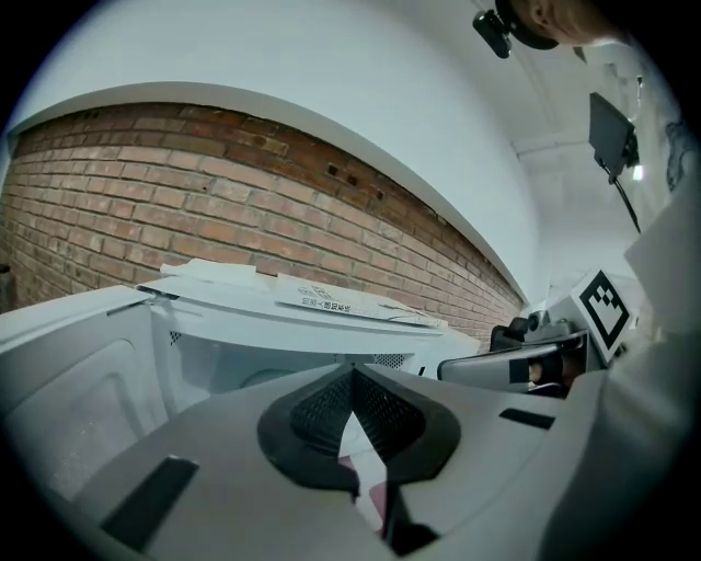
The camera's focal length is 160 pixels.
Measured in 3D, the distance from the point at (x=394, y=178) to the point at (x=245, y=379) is 70.7 centimeters.
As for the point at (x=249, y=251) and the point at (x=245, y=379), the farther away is the point at (x=249, y=251).
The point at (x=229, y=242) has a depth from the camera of 37.9 centimeters.
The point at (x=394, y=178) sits 51.2 centimeters from the camera.
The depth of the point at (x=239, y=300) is 12.0 centimeters.
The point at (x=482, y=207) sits 65.9 centimeters from the camera.
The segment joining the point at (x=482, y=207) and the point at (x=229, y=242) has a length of 105.4 centimeters.
